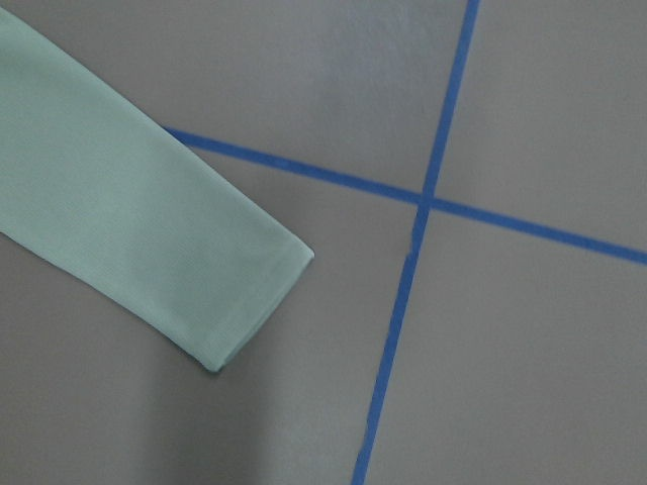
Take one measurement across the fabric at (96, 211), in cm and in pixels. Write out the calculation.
True size ≈ 13.7 cm
Endpoints: (55, 265), (161, 128)
Size in the image = √((161 − 55)² + (265 − 128)²) = 173 px
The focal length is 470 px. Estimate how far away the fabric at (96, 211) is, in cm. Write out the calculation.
Distance = focal length × true size ÷ size in the image = 470 × 13.7 ÷ 173 = 37.2 cm
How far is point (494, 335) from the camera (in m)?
0.383
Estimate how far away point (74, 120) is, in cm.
37.4
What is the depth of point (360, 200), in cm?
38.3
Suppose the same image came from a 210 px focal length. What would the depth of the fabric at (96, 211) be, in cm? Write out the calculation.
Distance = focal length × true size ÷ size in the image = 210 × 13.7 ÷ 173 = 16.6 cm
